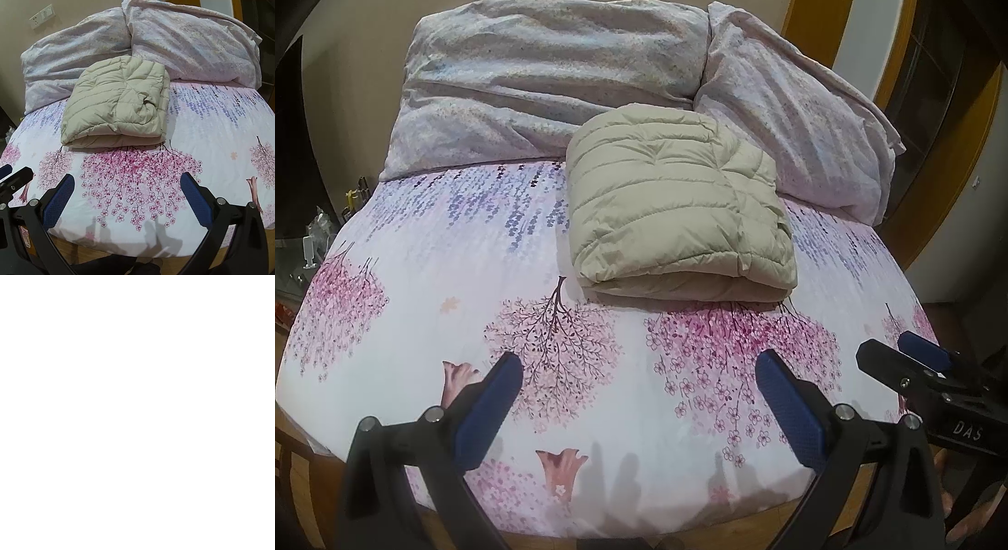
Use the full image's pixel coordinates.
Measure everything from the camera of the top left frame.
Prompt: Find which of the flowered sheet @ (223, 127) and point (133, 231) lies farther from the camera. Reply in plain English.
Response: The more distant is the flowered sheet @ (223, 127).

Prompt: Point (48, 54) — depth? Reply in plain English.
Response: Estimated at 39.6 cm.

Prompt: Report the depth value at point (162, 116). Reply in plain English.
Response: Its depth is about 27.3 cm.

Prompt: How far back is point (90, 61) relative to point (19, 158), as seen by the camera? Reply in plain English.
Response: Looks like 11.8 cm.

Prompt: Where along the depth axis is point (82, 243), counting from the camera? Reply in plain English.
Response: I'd say 16.7 cm.

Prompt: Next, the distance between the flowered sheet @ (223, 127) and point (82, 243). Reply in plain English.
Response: Roughly 41.7 cm.

